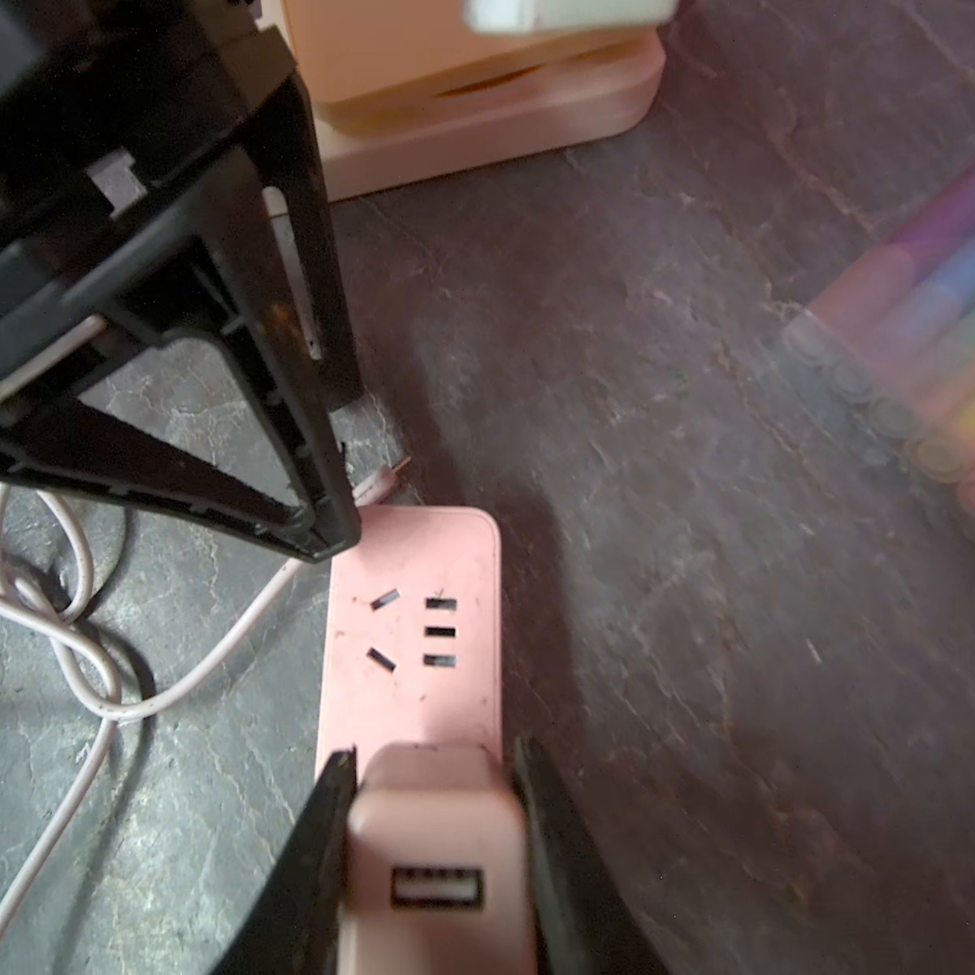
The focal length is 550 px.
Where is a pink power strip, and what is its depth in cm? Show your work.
Position in the image: (409, 672)
Opposite edges: (327, 639), (500, 638)
Apparent span = sqrt((500 - 327)**2 + (639 - 638)**2) = 173 px
Real span ~ 4.3 cm
Distance = focal length * real span / apparent span = 550 * 4.3 / 173 = 13.7 cm
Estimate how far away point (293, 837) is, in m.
0.078
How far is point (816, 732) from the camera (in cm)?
14.7
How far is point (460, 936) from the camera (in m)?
0.069
